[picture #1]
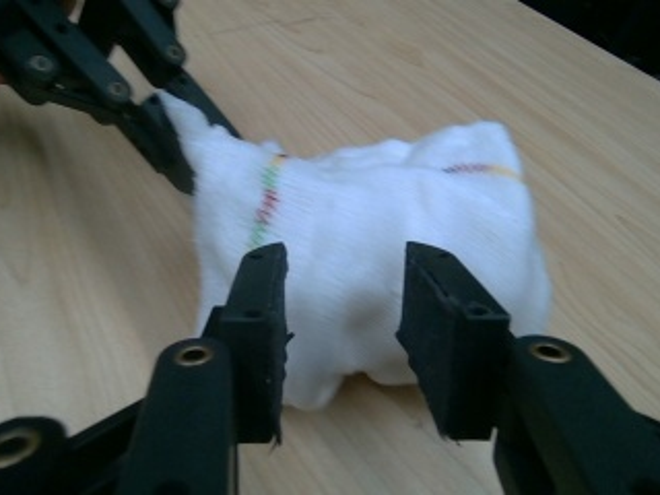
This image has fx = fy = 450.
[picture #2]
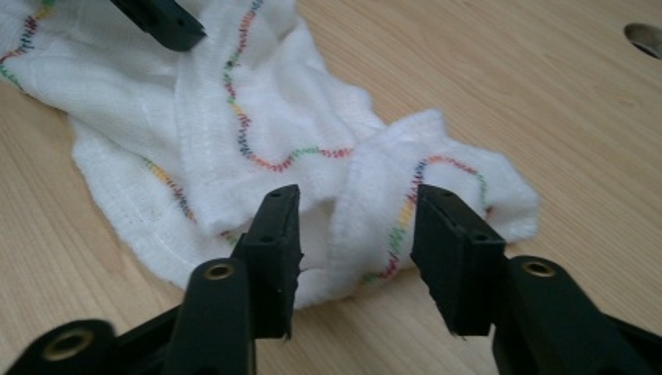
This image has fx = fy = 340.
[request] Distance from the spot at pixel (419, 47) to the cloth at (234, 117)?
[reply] 14.8 centimeters
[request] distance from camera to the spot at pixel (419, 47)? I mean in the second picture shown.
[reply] 23.3 centimeters
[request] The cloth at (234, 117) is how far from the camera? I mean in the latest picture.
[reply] 15.0 centimeters
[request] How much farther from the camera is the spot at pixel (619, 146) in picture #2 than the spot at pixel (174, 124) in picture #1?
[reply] 5.3 centimeters
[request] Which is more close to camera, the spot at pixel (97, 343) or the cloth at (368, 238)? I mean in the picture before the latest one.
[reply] The cloth at (368, 238)
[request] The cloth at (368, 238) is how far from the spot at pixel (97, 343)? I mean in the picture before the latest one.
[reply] 12.0 centimeters
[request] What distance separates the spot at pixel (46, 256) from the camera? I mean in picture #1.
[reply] 19.3 centimeters
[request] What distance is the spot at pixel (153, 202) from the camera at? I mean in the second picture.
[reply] 13.8 centimeters
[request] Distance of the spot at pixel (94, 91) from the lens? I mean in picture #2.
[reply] 15.0 centimeters
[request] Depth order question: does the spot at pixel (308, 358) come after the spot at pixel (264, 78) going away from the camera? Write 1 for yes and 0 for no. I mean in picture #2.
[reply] 0
